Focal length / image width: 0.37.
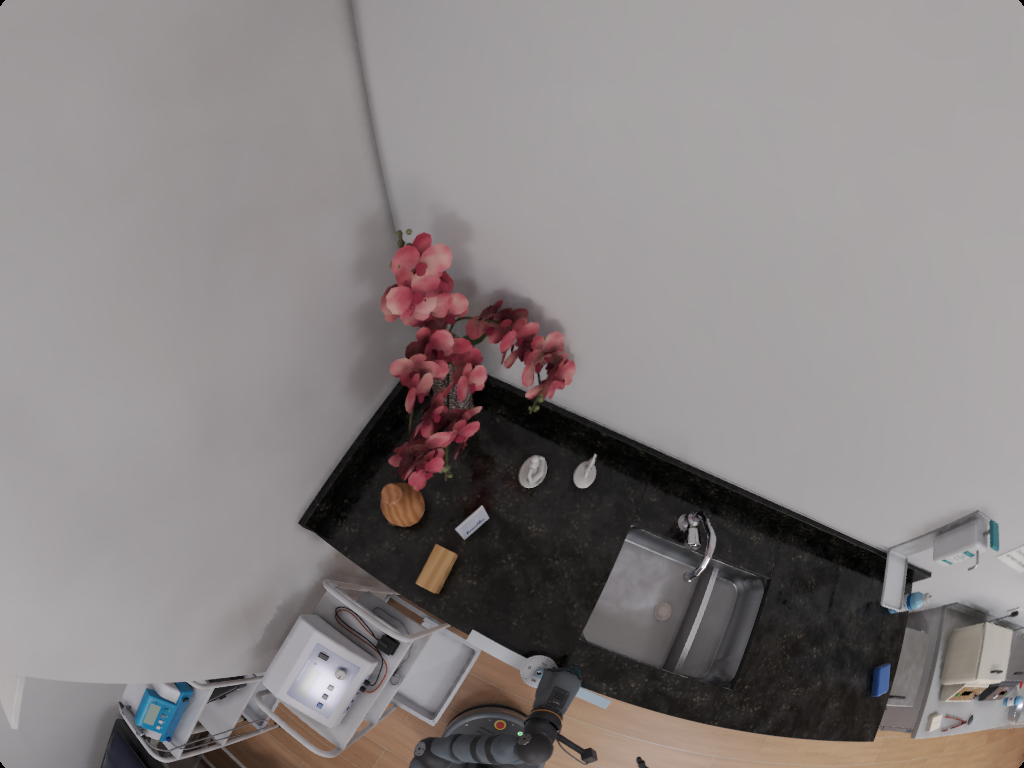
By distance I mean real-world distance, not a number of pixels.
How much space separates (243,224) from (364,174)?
0.798ft

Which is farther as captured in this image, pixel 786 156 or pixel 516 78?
pixel 516 78

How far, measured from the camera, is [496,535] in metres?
0.855

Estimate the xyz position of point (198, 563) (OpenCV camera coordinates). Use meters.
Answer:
(-0.587, 0.336, 0.492)

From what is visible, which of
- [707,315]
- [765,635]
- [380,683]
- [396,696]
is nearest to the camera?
[707,315]

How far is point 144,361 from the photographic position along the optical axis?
329 millimetres

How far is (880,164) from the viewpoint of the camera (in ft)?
0.727

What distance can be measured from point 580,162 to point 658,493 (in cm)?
79.1

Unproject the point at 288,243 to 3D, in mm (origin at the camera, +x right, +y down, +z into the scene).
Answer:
(-341, -214, 490)

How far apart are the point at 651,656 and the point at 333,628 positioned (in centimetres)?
87.0

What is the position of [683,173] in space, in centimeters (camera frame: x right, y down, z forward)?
(20.4, -25.1, 37.8)

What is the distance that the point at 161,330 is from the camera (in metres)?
0.341

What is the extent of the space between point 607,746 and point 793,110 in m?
2.179

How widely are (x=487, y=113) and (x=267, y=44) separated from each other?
12.61 inches

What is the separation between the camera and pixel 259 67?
0.287m

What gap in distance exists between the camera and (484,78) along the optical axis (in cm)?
38.6

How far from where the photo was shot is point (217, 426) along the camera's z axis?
48.3 cm

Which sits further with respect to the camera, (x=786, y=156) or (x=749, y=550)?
(x=749, y=550)

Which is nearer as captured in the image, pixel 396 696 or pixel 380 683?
pixel 380 683

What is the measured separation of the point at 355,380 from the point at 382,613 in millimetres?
860

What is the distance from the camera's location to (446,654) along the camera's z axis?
1319 mm

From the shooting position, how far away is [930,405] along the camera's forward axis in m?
0.356

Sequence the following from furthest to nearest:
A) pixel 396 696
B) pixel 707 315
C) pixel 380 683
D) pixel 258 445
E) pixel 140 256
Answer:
pixel 396 696 > pixel 380 683 > pixel 258 445 > pixel 707 315 > pixel 140 256
